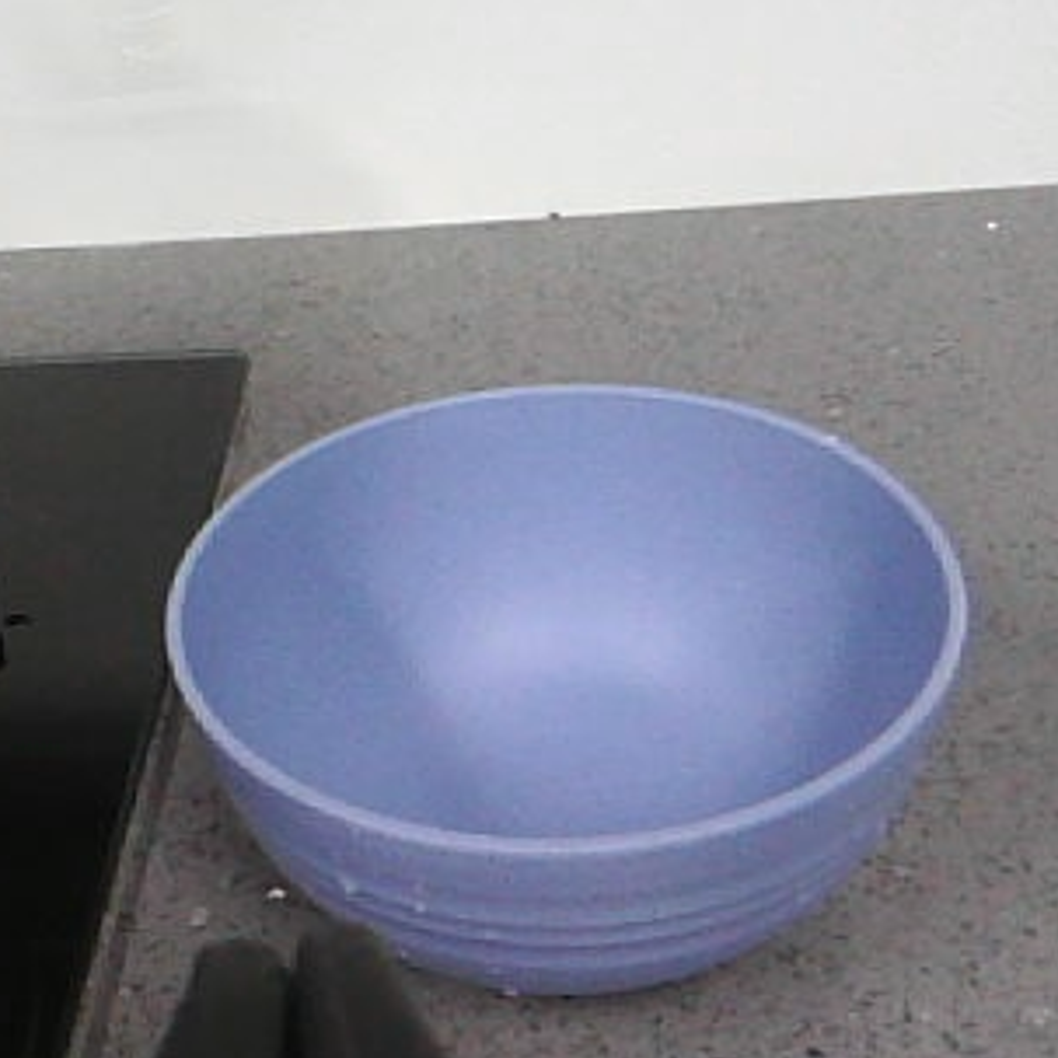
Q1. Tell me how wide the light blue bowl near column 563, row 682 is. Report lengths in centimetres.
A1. Something like 13.6 centimetres.

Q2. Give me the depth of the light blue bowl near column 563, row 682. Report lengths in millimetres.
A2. The camera is 397 millimetres from the light blue bowl near column 563, row 682.

